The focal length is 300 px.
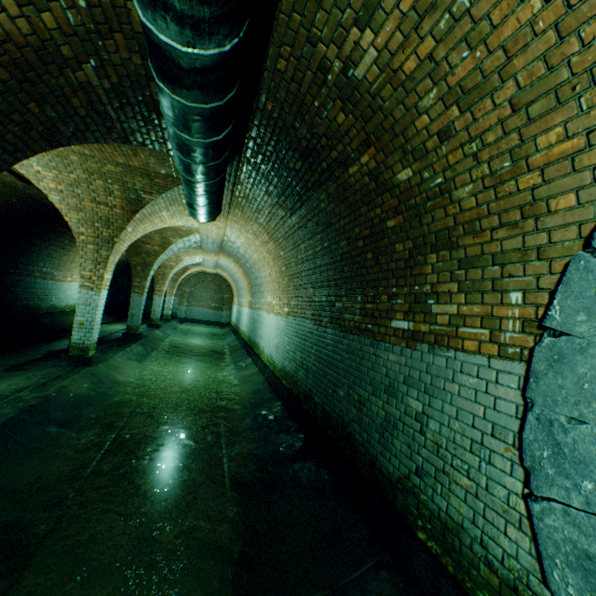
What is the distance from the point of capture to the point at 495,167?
2.04m

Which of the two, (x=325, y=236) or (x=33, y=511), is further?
(x=325, y=236)

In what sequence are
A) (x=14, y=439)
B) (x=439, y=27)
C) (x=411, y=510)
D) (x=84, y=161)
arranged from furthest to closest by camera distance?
(x=84, y=161)
(x=14, y=439)
(x=411, y=510)
(x=439, y=27)

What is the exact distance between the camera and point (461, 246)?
244 centimetres

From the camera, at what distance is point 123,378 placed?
7.56 m

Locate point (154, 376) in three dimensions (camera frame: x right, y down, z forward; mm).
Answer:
(-4051, 2216, 8391)

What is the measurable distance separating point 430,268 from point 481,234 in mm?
601

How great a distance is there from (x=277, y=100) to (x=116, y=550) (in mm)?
4878

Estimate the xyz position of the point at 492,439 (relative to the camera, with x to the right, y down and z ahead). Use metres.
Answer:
(1.35, 0.98, 2.07)

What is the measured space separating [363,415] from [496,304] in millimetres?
2169

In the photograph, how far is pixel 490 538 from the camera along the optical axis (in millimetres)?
1991

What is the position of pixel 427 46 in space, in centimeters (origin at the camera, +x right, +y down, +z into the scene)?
(88, -171, 202)

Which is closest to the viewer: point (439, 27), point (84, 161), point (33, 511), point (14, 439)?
point (439, 27)

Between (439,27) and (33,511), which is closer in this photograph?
(439,27)

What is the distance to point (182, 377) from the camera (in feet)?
30.0

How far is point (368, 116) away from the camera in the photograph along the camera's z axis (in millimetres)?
2787

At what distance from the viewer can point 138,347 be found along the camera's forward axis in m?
10.9

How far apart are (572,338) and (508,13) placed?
1756mm

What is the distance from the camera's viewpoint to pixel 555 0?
1452 mm

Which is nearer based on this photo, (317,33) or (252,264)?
(317,33)

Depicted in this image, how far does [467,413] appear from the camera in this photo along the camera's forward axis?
2281 millimetres

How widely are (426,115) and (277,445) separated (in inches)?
190

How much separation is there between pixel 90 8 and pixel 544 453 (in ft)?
14.3
